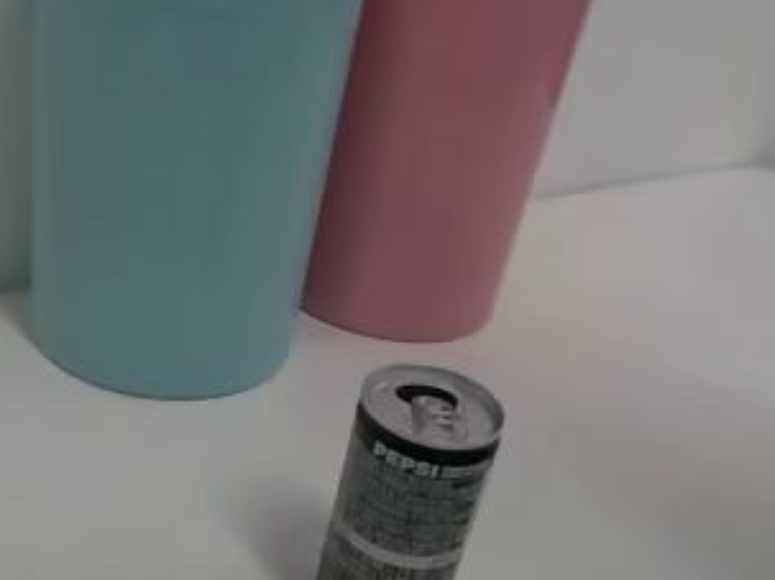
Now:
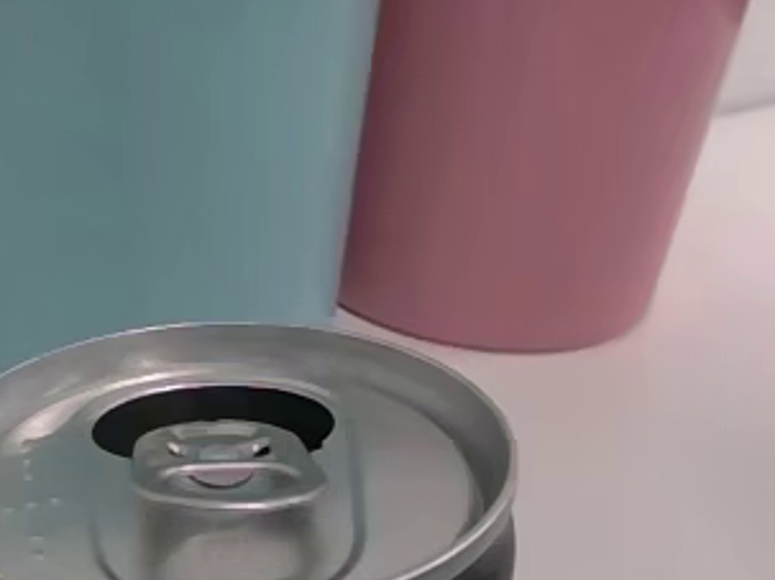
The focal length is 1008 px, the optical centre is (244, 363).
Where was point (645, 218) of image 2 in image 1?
[486, 267]
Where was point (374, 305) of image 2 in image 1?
[324, 309]
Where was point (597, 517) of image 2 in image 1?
hidden
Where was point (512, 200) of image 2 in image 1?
[407, 252]
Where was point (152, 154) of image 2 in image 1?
[218, 223]
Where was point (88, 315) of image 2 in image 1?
[175, 302]
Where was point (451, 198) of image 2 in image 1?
[372, 248]
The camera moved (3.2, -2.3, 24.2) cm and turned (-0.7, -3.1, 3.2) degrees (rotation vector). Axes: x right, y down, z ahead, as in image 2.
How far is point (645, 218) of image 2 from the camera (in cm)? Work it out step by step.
Match in image 1: (486, 267)
Lens distortion: small
Corrected for the turn = (486, 267) rotated by (0.7, 3.1, -3.2) degrees = (539, 238)
Disparity in x = 539 − 645 = -106 px
Pixels from centre = 539 − 244 = 295 px
Depth = (focal length × move right − pixels from centre × move ahead) / disparity = (1008 × 3.2 − 295 × 24.2) / (-106) = (3225.6 − 7139) / (-106) = -3913.4 / (-106) = 36.9 cm
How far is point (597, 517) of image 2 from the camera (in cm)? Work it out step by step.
Match in image 1: hidden, so can't triangulate
Depth ≈ 30.1 cm
